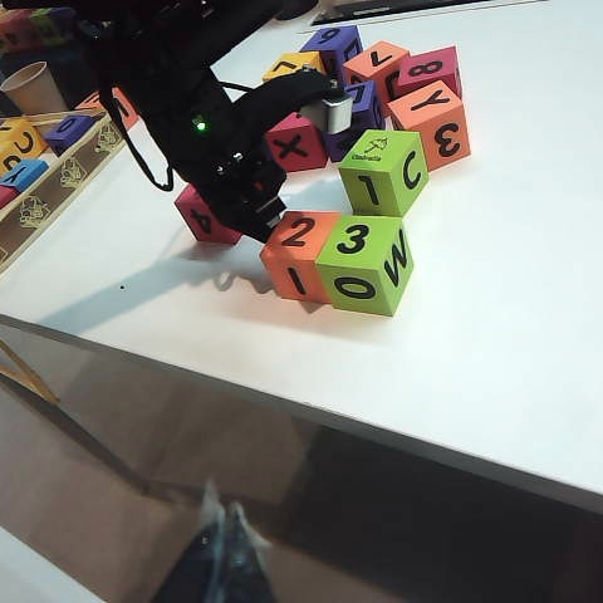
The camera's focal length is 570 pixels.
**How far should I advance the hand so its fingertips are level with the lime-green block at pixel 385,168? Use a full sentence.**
Along the gripper's pointing direction, the lime-green block at pixel 385,168 lies ahead of the fingertips by 37.8 centimeters.

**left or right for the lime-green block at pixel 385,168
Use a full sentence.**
Compared with the jaws, the lime-green block at pixel 385,168 is off to the right.

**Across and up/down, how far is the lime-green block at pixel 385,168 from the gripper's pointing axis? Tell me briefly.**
The gripper should go 8.5 centimeters right and 6.6 centimeters down.

